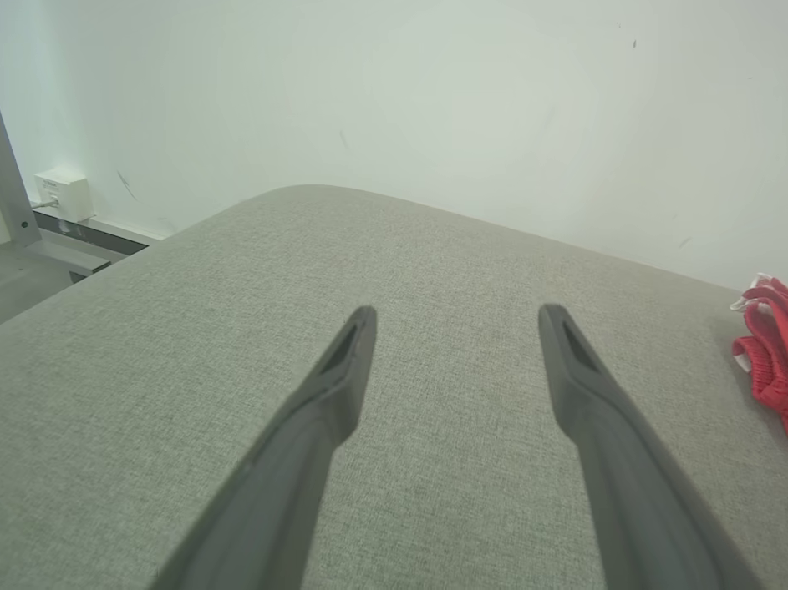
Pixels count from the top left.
To fit around the small white box @ (60, 184), the fingers should spread 4.0 inches.
The segment joining the small white box @ (60, 184) and the grey fabric @ (94, 416) has a length of 35.8 inches.
Of the pair the grey fabric @ (94, 416) and the small white box @ (60, 184), the one farther out is the small white box.
